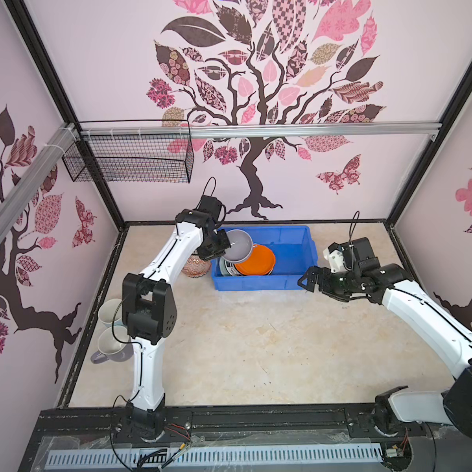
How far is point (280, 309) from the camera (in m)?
0.979
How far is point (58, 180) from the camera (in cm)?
85.8
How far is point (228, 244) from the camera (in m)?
0.845
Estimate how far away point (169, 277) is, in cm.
56.4
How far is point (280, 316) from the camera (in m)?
0.958
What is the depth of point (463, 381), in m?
0.422
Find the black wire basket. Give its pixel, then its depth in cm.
(88, 159), 97.7 cm
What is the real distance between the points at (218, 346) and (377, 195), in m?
0.890
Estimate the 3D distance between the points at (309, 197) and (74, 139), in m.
0.874
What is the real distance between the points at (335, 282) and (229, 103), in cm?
63.0
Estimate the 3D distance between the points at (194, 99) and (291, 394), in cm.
92.1
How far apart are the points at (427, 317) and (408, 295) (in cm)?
5.0
